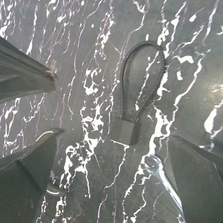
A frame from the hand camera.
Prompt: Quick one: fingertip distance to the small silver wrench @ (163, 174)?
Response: 13.4 centimeters

